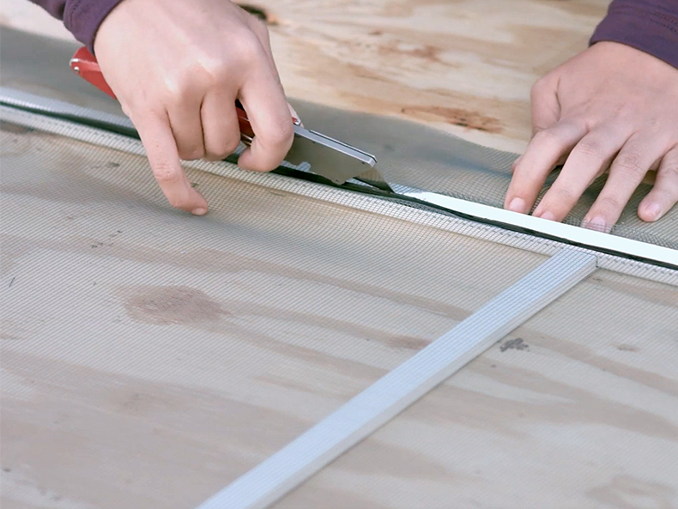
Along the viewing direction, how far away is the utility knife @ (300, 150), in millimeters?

628 millimeters

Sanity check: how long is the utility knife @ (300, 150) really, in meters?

0.170 meters

